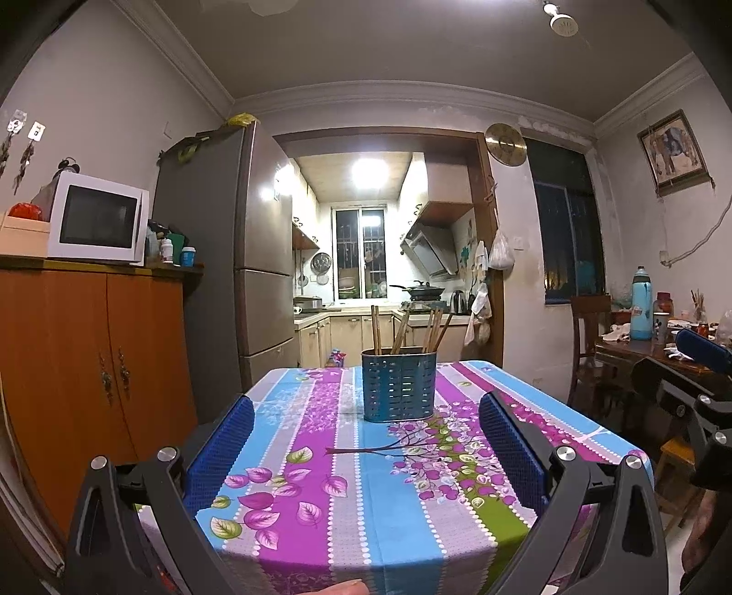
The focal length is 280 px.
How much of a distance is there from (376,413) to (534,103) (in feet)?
8.330

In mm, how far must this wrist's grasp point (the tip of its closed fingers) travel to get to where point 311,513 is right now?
261

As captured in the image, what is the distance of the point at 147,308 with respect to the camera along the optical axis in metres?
0.742

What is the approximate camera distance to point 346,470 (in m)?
0.370

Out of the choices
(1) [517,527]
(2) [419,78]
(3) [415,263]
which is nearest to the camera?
(1) [517,527]

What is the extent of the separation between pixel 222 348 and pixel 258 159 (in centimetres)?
83.6

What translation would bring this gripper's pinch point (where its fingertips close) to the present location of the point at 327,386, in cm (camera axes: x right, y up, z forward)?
(-10.3, -17.5, 63.3)

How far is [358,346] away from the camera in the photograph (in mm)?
3456

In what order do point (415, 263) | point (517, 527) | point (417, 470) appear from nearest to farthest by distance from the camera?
point (517, 527), point (417, 470), point (415, 263)

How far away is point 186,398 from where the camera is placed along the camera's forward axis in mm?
929

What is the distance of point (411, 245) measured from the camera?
10.400 ft

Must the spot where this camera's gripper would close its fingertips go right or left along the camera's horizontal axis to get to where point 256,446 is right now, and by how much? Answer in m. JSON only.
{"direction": "left", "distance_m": 0.190}

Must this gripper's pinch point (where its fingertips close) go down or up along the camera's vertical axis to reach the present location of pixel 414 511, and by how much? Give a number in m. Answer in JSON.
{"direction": "down", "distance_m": 0.205}

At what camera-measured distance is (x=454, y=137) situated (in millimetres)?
1632

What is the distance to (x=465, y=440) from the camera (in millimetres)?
434

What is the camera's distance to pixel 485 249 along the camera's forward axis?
1.748 meters

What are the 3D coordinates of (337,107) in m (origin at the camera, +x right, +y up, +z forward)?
(-0.192, 1.453, 1.627)

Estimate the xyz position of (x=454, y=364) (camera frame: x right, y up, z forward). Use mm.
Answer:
(312, -184, 937)

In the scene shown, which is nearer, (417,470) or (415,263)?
(417,470)

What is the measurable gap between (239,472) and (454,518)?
0.309 metres

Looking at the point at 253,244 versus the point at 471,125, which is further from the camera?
the point at 471,125

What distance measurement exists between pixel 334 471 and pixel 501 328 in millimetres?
1609

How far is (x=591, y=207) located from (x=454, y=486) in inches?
102.83

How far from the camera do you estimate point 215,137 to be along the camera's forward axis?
1019mm

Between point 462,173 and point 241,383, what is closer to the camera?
point 241,383

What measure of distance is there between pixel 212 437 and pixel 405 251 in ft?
12.300

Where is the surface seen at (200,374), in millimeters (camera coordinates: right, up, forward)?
(-715, -274, 1060)
